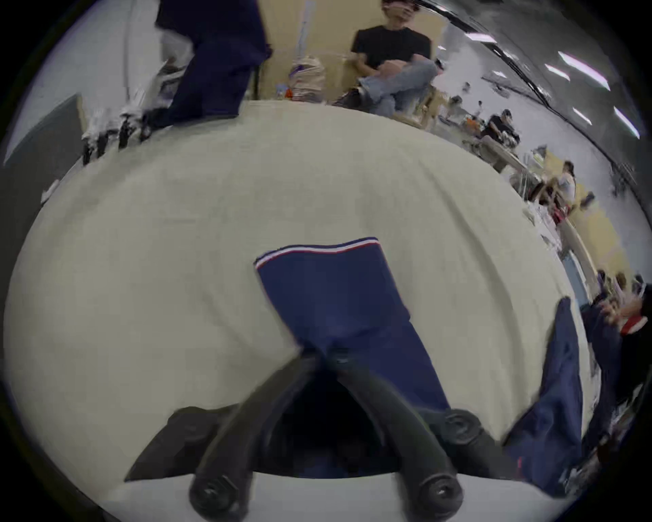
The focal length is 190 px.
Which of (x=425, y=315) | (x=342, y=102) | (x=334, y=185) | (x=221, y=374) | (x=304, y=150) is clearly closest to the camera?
(x=221, y=374)

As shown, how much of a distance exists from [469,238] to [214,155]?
0.41m

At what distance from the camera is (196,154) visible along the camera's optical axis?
250 millimetres

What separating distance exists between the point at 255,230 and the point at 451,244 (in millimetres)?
225

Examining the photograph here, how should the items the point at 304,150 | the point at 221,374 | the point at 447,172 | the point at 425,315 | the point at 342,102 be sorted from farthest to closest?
the point at 342,102
the point at 447,172
the point at 304,150
the point at 425,315
the point at 221,374

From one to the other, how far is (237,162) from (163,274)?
0.19 m

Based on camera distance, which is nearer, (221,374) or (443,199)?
(221,374)

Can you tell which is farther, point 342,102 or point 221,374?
point 342,102

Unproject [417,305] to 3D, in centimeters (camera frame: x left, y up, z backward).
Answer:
(-7.1, -3.4, -13.7)

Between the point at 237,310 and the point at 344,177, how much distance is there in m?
0.21

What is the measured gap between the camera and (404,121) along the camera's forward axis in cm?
82.3

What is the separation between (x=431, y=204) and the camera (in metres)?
0.25

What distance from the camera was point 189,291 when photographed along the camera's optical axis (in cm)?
12.8

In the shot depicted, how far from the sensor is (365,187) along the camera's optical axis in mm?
239

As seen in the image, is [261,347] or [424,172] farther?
[424,172]

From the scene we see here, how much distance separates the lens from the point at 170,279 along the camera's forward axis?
129 mm

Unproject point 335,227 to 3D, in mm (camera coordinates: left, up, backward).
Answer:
(-10, 34, -189)

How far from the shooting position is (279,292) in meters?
0.12

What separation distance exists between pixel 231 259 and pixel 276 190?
10.1cm

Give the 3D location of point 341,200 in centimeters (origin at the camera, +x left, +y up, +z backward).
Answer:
(-1.8, 7.0, -21.4)

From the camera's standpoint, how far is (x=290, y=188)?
21.4 cm

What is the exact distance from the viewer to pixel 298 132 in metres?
0.33

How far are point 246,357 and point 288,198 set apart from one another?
6.37 inches
